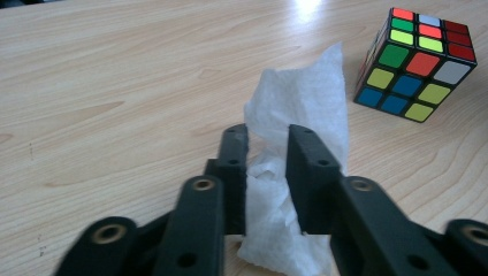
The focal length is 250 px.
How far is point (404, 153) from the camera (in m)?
0.18
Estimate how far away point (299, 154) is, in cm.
8.0
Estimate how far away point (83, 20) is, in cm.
26.2
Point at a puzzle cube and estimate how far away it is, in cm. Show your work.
Pixel: (420, 59)
Endpoints: (403, 116), (432, 18)
Apparent size = sqrt((432 - 403)^2 + (116 - 18)^2) = 102 px
Actual size: about 7.2 cm
Depth = focal length * actual size / apparent size = 250 * 7.2 / 102 = 17.6 cm
